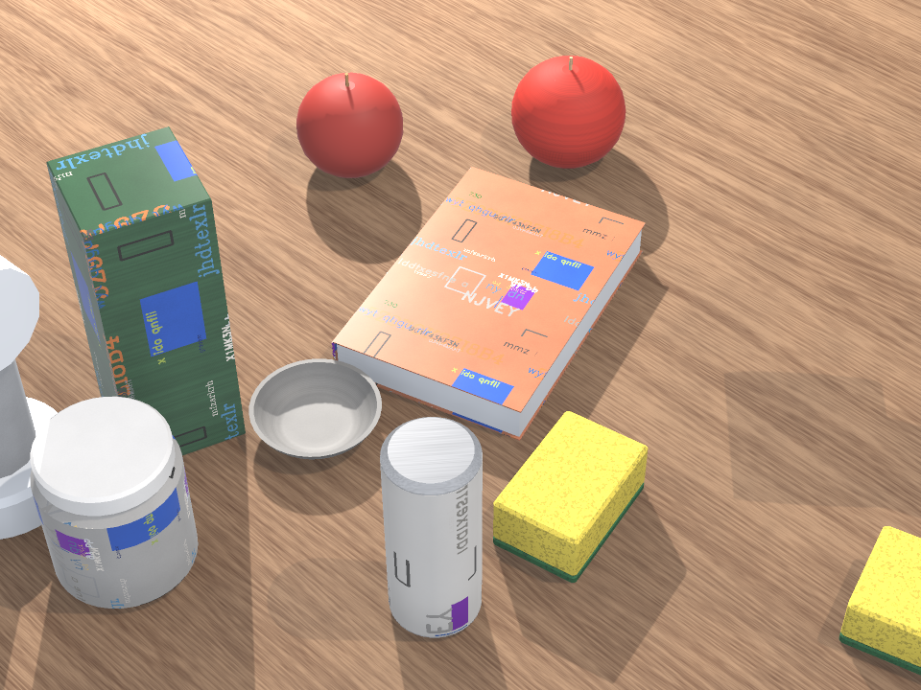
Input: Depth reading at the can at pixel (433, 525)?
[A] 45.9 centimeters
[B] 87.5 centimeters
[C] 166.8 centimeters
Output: B
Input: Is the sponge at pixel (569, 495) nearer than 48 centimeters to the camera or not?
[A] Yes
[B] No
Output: B
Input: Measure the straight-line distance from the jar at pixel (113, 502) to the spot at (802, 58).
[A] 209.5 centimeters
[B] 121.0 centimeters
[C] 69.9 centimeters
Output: C
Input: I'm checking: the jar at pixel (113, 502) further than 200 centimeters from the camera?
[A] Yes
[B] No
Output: B
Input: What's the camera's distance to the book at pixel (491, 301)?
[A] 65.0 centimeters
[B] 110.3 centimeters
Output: B
